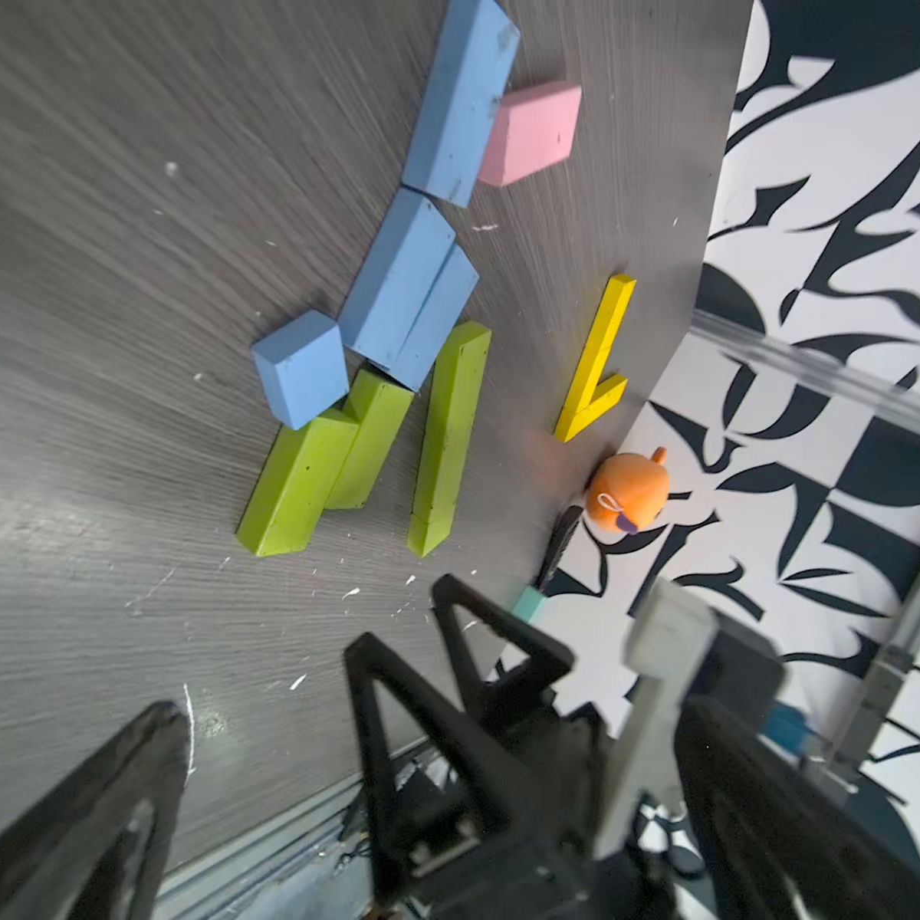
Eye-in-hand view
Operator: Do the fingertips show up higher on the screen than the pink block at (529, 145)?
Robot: No.
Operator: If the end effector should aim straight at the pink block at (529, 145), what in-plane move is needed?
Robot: 4.8 cm to the right and 9.5 cm up should do it.
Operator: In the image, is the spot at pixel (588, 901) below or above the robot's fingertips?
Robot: The spot at pixel (588, 901) appears below the robot's fingertips in the image.
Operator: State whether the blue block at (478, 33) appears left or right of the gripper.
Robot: From what I can see, right.
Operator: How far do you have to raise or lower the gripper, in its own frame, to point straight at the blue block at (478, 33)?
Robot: Should be 12.5 cm up.
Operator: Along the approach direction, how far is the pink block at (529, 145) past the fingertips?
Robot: Roughly 19.6 cm ahead of the tips.
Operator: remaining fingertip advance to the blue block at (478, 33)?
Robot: I'd say 15.1 cm.
